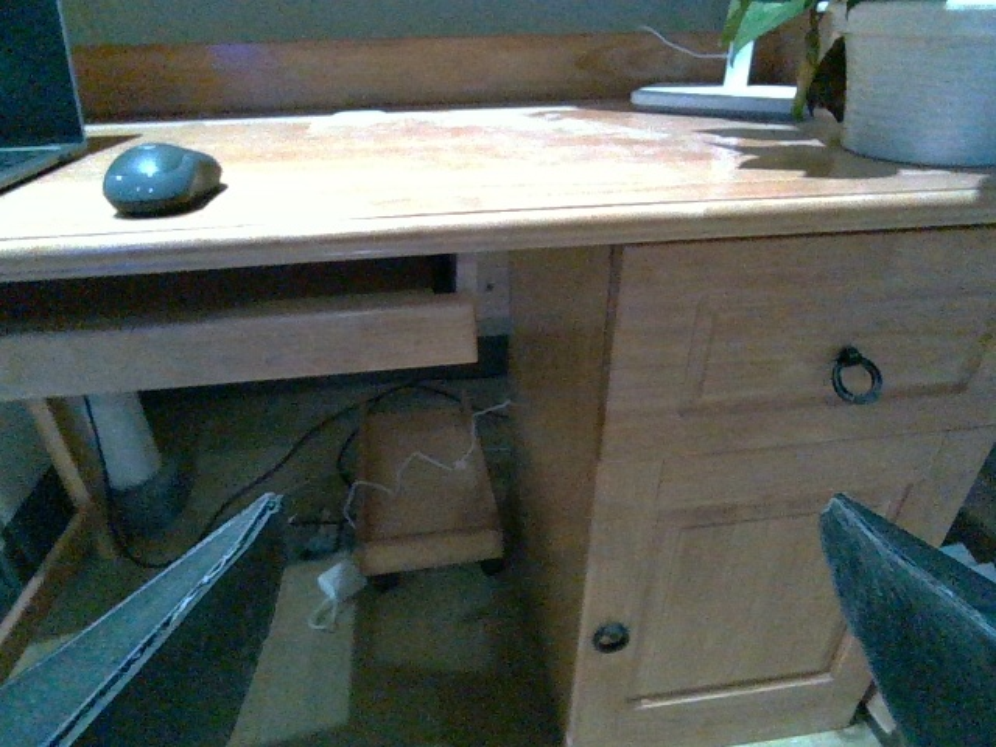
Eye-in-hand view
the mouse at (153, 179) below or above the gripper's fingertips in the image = above
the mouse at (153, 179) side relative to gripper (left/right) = left
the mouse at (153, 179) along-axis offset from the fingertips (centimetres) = 32.5
